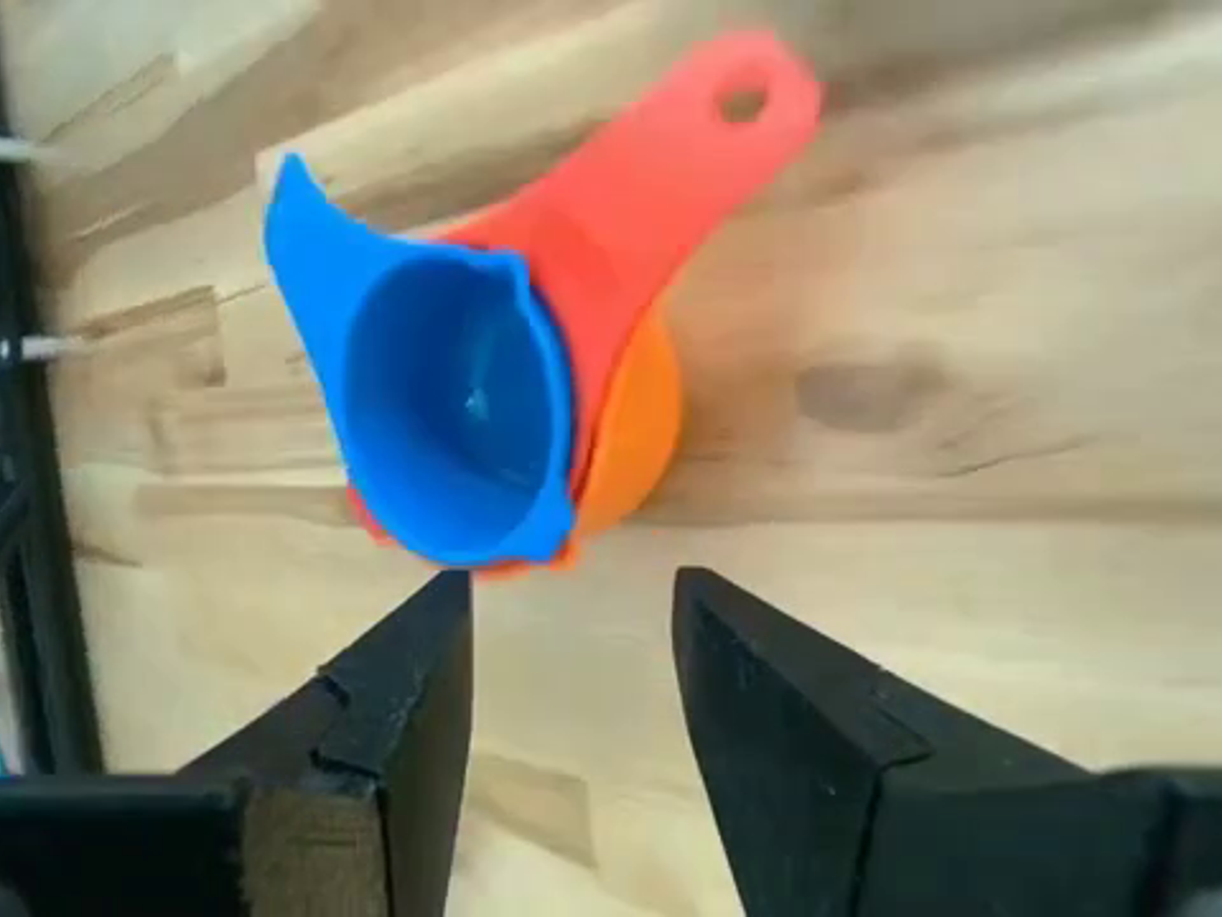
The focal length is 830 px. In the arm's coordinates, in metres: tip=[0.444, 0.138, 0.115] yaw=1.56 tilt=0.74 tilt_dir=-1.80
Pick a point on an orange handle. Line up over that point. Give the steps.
Orange handle: pixel (617, 215)
Spot straight below the gripper: (877, 462)
Gap right in the image ≈ -0.041 m
Gap up in the image ≈ 0.055 m
Image right, in the arm's axes = (cos(yaw), sin(yaw)) = (cos(1.56), sin(1.56)) = (0.011, 1.000)
Image up, in the arm's axes = (-sin(yaw), cos(yaw)) = (-1.000, 0.011)
Move = gap right × image right + gap up × image up = -0.041 × (0.011, 1.000) + 0.055 × (-1.000, 0.011) = (-0.055, -0.040) m
Target = tip + move = (0.444, 0.138) + (-0.055, -0.040) = (0.389, 0.098) m
Distance to move = √((-0.055)² + (-0.040)²) = 0.068 m
Lined up to begin with (within 0.02 m)? 0.068 ≥ 0.02, so no
